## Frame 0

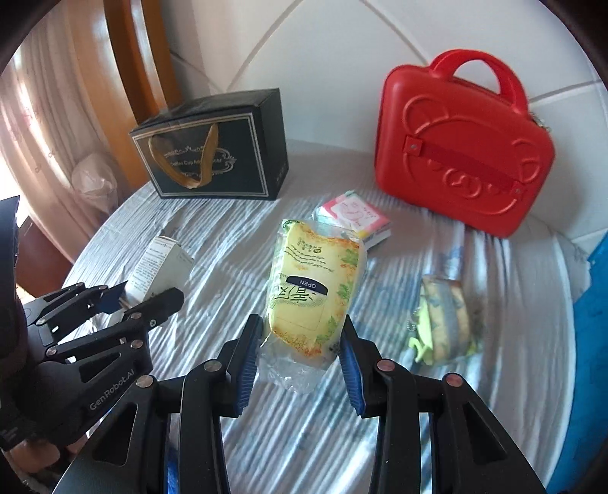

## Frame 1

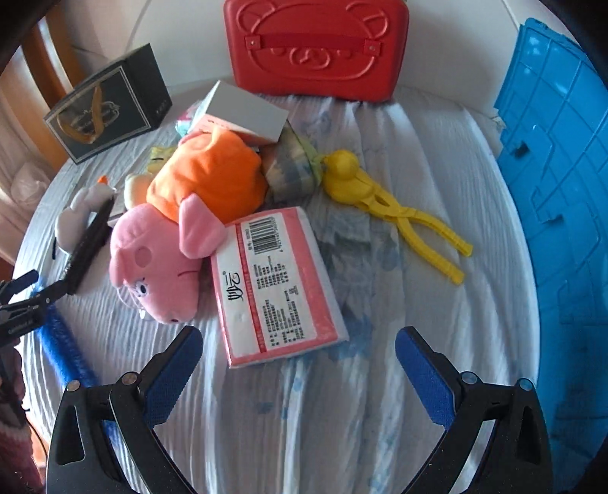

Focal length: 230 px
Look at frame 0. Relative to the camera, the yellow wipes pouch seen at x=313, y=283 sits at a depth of 10.7 cm.
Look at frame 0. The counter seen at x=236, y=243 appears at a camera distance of 34.9 cm.
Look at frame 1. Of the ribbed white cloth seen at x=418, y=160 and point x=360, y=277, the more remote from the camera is the ribbed white cloth seen at x=418, y=160.
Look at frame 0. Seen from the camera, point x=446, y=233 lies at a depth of 33.4 cm.
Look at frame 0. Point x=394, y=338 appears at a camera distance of 25.1 cm.
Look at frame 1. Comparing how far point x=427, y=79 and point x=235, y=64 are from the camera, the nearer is point x=235, y=64.
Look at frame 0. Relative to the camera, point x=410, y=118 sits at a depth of 24.8 cm.
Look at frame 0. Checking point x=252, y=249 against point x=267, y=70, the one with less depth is point x=252, y=249.
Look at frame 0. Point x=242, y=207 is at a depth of 40.2 cm.
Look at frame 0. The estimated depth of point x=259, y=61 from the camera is 39.2 cm.
